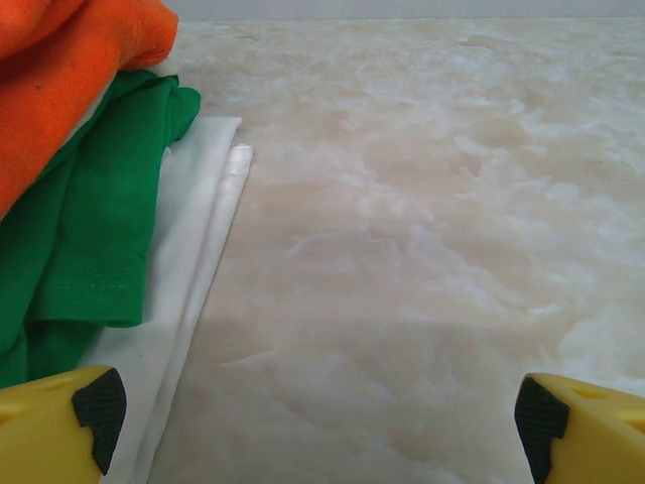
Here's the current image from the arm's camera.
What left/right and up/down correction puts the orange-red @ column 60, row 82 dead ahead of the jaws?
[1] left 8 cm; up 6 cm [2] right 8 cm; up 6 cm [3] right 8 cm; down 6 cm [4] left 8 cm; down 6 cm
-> 1
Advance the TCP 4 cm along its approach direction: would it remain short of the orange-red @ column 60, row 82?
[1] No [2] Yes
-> 2
